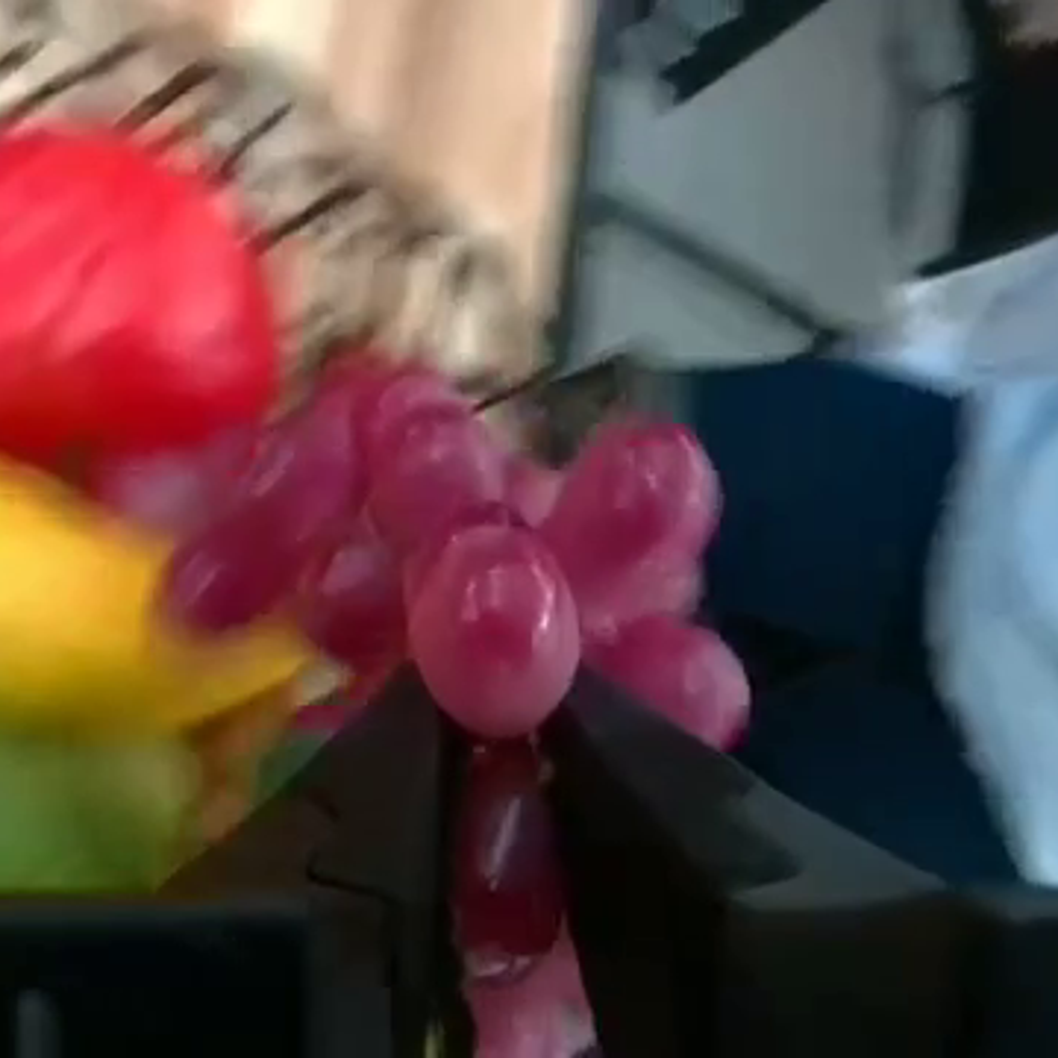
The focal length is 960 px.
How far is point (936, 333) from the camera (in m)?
2.143
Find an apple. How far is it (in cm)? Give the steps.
Pixel: (69, 280)
Edges: (41, 125), (91, 456)
Size in the image = √((91 - 41)² + (456 - 125)²) = 335 px
Real size ≈ 6.0 cm
Depth = focal length × real size / size in the image = 960 × 6.0 / 335 = 17.2 cm
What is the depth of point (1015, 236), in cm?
205.0
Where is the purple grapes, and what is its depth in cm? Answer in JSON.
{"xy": [480, 589], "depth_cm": 8.2}
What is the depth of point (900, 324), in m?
2.082
